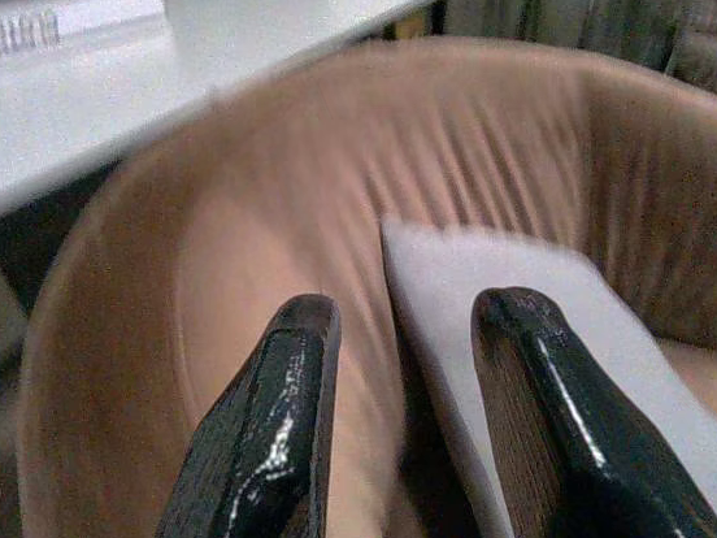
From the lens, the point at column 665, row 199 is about 61 centimeters away.
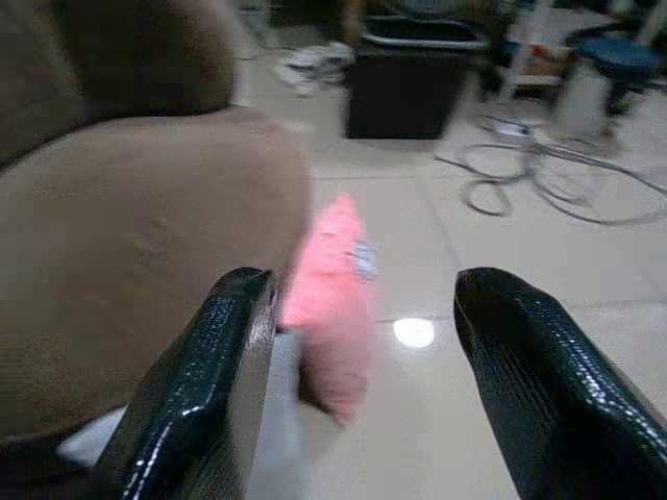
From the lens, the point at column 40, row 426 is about 46 centimeters away.
